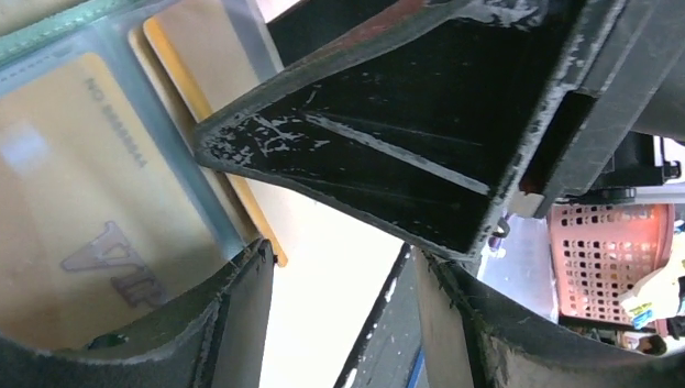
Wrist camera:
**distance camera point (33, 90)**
11.1 cm

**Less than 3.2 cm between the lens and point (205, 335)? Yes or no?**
no

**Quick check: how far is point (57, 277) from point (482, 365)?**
10.0 cm

